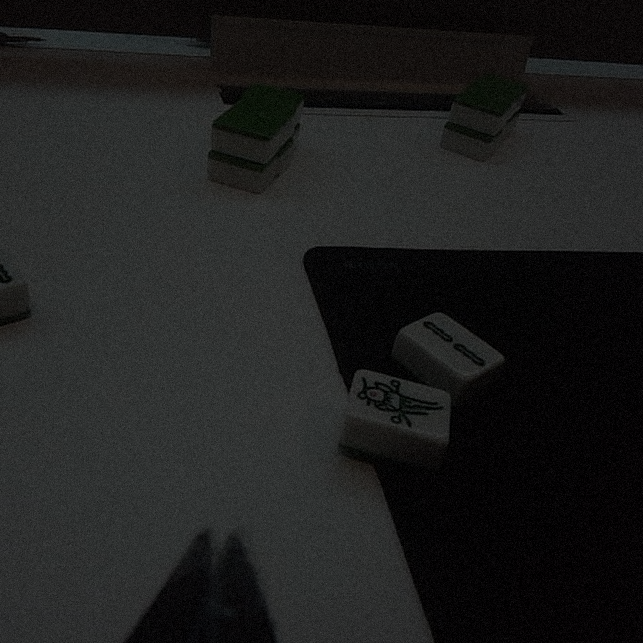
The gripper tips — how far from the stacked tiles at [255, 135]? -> The gap between the jaw tips and the stacked tiles at [255, 135] is about 387 mm.
